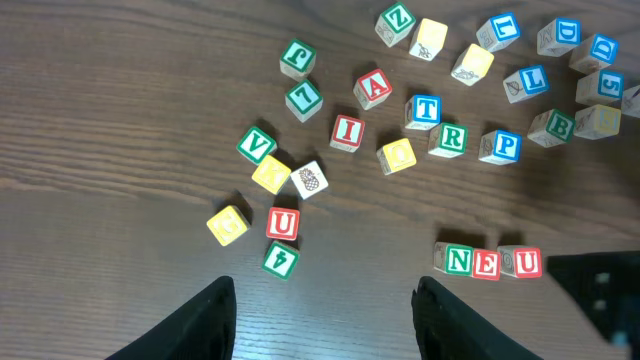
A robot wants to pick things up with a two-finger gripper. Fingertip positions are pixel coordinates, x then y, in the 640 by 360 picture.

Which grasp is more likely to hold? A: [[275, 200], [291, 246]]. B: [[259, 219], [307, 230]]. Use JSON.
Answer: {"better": "B", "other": "blocked"}

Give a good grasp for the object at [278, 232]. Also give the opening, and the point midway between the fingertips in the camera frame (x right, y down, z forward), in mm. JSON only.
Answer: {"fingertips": [[259, 220], [307, 225]], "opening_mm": 52, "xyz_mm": [-41, 46, 350]}

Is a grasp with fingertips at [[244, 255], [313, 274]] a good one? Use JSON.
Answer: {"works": true}

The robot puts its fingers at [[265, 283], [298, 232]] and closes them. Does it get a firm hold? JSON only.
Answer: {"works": false, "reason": "blocked"}

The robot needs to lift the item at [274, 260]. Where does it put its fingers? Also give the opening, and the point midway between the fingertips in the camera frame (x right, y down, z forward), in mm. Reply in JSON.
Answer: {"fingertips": [[252, 259], [311, 256]], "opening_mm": 63, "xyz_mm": [-43, 83, 347]}

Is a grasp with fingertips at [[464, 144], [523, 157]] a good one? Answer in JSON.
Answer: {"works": true}

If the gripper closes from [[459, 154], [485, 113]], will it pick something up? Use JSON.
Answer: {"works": false, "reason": "slips"}

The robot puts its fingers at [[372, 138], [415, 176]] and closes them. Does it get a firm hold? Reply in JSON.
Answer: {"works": true}

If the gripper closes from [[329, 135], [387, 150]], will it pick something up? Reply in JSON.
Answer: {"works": false, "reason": "finger_hits_object"}

